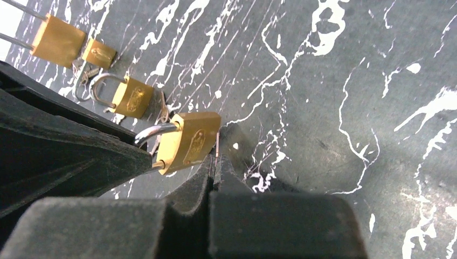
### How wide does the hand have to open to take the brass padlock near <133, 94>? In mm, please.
36 millimetres

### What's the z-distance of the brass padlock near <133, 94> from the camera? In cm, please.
22.3 centimetres

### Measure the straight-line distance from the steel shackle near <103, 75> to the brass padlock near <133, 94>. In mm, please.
31 millimetres

